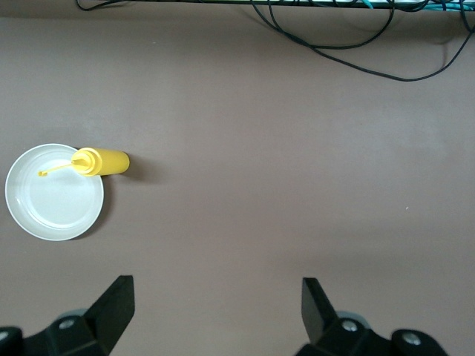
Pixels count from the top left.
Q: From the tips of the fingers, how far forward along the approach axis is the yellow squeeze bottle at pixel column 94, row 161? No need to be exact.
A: Approximately 30 centimeters.
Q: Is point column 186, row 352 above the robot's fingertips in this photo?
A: No.
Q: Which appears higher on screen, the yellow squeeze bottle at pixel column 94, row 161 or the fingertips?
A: The yellow squeeze bottle at pixel column 94, row 161 is higher in the image.
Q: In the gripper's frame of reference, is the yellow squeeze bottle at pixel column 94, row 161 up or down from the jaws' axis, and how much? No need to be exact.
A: Go 5 centimeters up.
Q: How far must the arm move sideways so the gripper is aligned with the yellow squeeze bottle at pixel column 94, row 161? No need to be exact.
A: I'd say 22 centimeters left.
